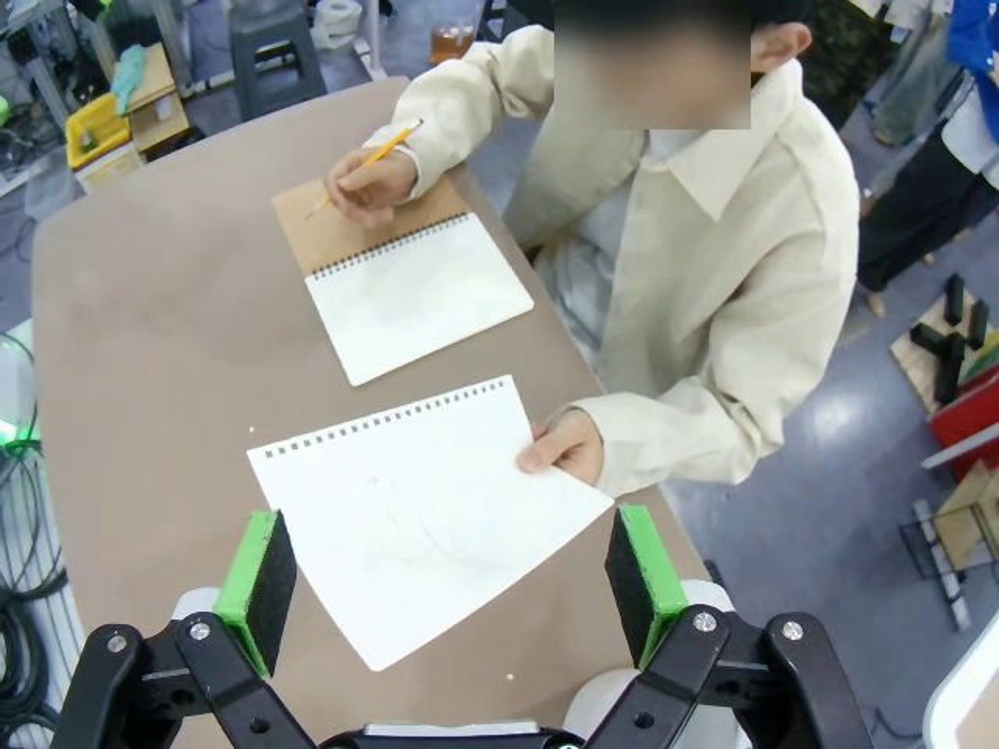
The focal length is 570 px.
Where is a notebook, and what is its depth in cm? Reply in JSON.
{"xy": [403, 289], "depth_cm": 59.2}
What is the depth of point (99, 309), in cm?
55.2
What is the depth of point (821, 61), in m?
1.295
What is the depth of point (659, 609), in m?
0.106
